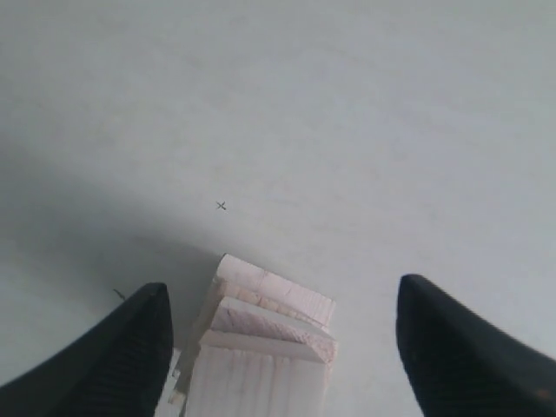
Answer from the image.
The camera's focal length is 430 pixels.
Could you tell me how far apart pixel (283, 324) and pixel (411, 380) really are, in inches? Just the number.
2.6

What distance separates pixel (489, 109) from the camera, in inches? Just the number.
15.8

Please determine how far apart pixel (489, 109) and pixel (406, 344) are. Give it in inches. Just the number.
13.8

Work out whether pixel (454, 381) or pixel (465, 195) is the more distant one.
pixel (465, 195)

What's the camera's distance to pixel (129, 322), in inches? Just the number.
3.7

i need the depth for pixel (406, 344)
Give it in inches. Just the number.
4.5

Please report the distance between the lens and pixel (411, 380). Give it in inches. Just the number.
4.3

